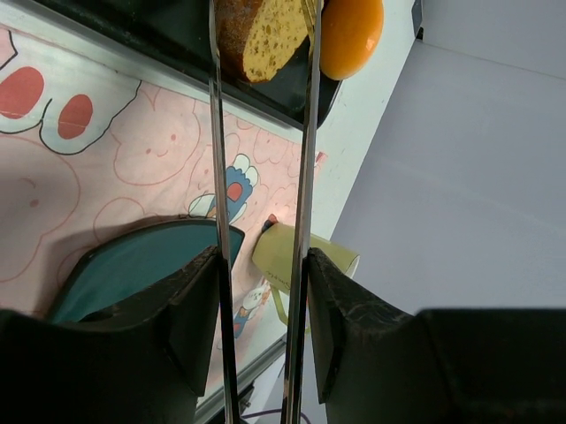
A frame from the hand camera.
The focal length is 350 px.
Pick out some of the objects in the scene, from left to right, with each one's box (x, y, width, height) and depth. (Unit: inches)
1. pink cartoon placemat: [0, 28, 300, 288], 7.0 in
2. black tray: [34, 0, 306, 129], 7.5 in
3. dark green plate: [48, 219, 196, 104], 8.3 in
4. light green mug: [252, 223, 108, 102], 15.9 in
5. orange fruit: [320, 0, 64, 80], 12.2 in

